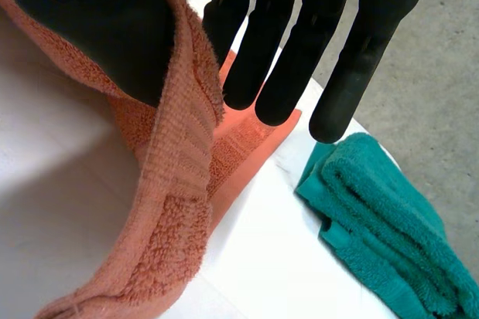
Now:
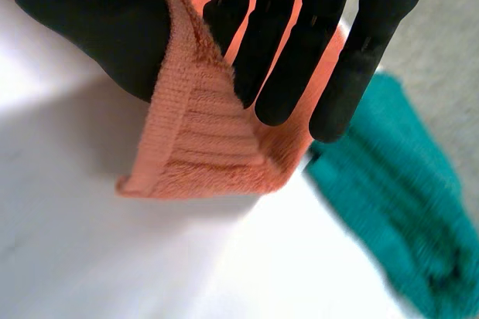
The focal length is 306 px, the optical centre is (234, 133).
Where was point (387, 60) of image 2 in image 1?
[357, 111]
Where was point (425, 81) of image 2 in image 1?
[393, 126]
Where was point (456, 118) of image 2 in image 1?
[424, 155]
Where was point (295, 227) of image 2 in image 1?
[324, 290]
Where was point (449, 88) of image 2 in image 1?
[413, 130]
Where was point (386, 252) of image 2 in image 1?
[399, 300]
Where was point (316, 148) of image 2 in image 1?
[327, 216]
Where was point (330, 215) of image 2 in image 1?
[347, 273]
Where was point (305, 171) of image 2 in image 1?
[320, 238]
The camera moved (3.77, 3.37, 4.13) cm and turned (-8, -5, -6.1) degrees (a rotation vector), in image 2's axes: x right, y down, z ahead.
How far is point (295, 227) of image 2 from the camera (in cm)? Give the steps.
In image 1: (324, 290)
Lens distortion: small
With the camera's turn undone = (324, 290) rotated by (8, 5, 6.1) degrees = (333, 252)
Disparity in x = 333 − 295 = 38 px
Pixels from centre = 333 − 234 = 99 px
Depth = (focal length × move right − pixels from centre × move ahead) ÷ disparity = (306 × 3.77 − 99 × 4.13) ÷ 38 = (1153.62 − 408.87) ÷ 38 = 744.75 ÷ 38 = 19.6 cm
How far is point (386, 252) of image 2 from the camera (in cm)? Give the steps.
In image 1: (399, 300)
Lens distortion: small
With the camera's turn undone = (399, 300) rotated by (8, 5, 6.1) degrees = (406, 272)
Disparity in x = 406 − 386 = 20 px
Pixels from centre = 406 − 234 = 172 px
Depth = (focal length × move right − pixels from centre × move ahead) ÷ disparity = (306 × 3.77 − 172 × 4.13) ÷ 20 = (1153.62 − 710.36) ÷ 20 = 443.26 ÷ 20 = 22.2 cm
